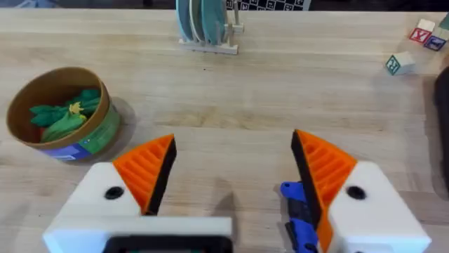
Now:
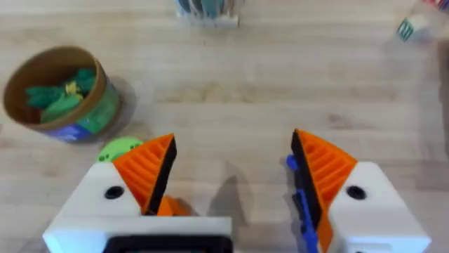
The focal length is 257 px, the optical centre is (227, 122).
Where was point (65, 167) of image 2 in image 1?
[61, 186]
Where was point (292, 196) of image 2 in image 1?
[286, 224]
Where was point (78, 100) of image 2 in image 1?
[80, 120]
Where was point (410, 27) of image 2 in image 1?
[397, 63]
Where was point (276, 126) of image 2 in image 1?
[271, 153]
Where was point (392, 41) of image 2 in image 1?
[381, 74]
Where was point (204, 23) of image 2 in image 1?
[205, 50]
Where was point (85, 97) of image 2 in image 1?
[88, 116]
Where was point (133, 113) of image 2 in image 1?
[132, 134]
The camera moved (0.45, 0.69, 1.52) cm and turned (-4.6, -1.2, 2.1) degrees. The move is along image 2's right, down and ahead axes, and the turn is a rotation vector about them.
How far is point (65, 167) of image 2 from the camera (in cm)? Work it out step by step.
In image 1: (61, 186)
Lens distortion: small
With the camera's turn undone = (61, 186) rotated by (4.6, 1.2, -2.1) degrees = (73, 170)
Parallax in x = 73 - 65 = 8 px, too small to triangulate
Depth ≈ 41.7 cm
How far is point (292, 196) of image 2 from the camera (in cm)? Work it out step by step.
In image 1: (286, 224)
Lens distortion: small
With the camera's turn undone = (286, 224) rotated by (4.6, 1.2, -2.1) degrees = (293, 199)
Parallax in y = 199 - 196 = 3 px, too small to triangulate
Depth ≈ 35.7 cm
